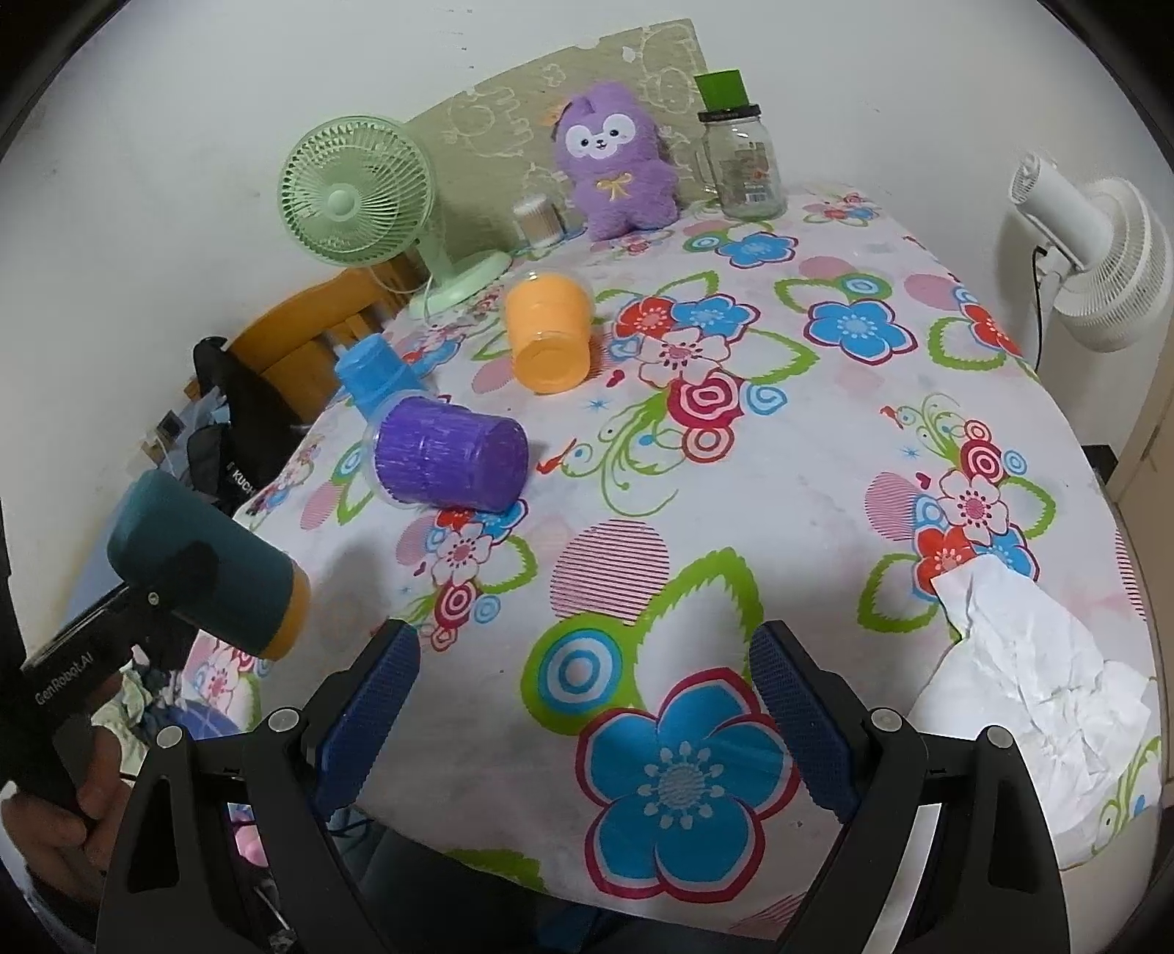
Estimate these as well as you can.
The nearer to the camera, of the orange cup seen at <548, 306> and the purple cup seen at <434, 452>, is the purple cup.
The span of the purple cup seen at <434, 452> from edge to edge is 2.4 inches.
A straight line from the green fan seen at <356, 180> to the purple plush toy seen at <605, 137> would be 12.0 inches long.
